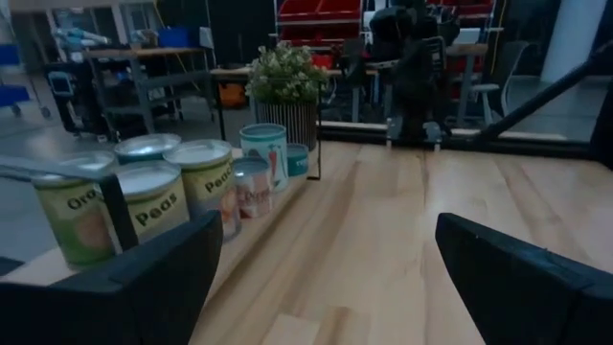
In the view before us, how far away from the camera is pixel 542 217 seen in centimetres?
44.2

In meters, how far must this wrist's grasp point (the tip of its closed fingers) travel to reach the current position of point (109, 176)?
0.14

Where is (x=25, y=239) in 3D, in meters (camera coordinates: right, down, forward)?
(-1.674, 0.374, 1.812)

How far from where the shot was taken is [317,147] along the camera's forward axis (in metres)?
0.75

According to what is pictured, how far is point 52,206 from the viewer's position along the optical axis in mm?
264

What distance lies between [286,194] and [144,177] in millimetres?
212

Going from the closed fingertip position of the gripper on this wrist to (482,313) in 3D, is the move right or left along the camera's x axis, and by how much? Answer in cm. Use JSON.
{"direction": "right", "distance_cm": 3.9}

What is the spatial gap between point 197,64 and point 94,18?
1.60 m

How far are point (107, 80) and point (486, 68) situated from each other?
12.193 ft

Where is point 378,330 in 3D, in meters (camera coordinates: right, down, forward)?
(0.065, 0.143, 0.286)

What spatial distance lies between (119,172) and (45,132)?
4.64 meters

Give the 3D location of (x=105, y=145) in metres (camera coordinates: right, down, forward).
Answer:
(-2.170, -0.327, 3.286)

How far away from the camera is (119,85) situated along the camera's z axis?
3.35 meters

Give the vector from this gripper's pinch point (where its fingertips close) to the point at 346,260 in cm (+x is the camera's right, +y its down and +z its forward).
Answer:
(3.5, 8.3, 26.7)

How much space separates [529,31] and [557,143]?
4068 millimetres

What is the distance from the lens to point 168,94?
12.105 feet

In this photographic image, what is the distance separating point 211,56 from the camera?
3.85 meters

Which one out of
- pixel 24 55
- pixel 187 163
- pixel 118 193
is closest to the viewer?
pixel 118 193

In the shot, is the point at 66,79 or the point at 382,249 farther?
the point at 66,79

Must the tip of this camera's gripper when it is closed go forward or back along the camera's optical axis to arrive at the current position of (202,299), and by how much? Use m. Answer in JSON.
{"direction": "back", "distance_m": 0.019}

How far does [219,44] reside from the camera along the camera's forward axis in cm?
389.7

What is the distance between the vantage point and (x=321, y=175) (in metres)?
0.59

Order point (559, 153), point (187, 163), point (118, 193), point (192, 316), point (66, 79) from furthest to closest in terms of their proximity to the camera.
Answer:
point (66, 79) > point (559, 153) > point (187, 163) > point (118, 193) > point (192, 316)

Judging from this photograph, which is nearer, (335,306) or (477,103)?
(335,306)

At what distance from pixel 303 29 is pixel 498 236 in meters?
3.72

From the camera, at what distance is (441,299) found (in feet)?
1.04
